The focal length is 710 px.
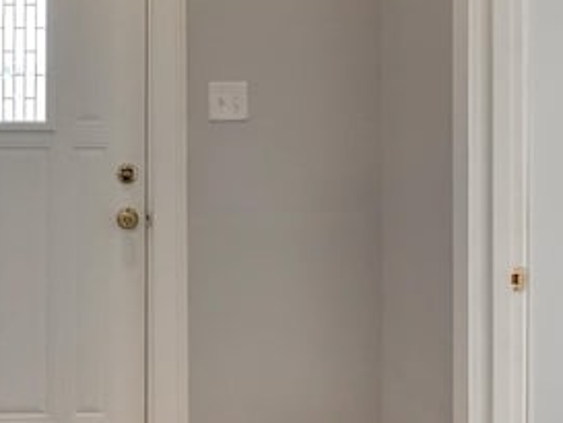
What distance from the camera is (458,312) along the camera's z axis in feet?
5.94

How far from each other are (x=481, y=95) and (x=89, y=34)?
3.63 feet

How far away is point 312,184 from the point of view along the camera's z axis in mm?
2234

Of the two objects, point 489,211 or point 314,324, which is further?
point 314,324

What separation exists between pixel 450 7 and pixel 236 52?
640 mm

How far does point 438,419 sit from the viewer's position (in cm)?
197

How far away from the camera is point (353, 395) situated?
234 centimetres

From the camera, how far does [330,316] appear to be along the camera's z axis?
90.4 inches

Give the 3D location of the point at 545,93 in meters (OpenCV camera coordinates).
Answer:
(0.81, -0.38, 2.41)

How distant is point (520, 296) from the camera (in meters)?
1.78

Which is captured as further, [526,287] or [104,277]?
[104,277]

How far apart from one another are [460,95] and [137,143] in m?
0.93

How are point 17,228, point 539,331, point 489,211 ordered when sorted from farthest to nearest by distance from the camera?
point 539,331
point 17,228
point 489,211

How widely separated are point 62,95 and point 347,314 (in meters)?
1.10

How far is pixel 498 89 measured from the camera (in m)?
1.70

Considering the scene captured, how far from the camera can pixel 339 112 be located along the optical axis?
223 cm

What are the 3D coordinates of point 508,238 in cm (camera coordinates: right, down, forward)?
(50, 5, 175)

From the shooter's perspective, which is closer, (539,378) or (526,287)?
(526,287)

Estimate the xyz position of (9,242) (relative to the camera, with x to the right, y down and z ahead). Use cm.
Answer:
(-83, 10, 207)

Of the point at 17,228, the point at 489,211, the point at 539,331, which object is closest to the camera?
the point at 489,211

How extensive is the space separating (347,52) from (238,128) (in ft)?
1.35

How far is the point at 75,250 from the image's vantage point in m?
2.12

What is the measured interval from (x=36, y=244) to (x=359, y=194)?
1.01 meters
